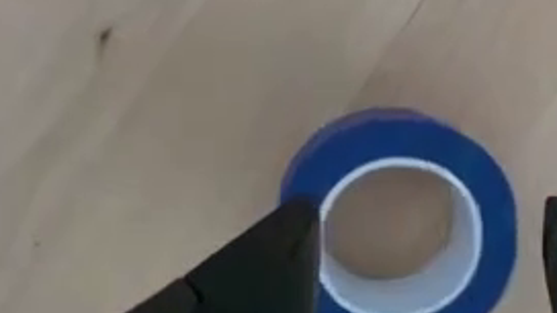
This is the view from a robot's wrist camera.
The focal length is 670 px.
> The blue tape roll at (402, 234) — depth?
approx. 18.8 centimeters
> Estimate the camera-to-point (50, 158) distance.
approx. 18.9 centimeters
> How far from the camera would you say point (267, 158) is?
approx. 18.6 centimeters
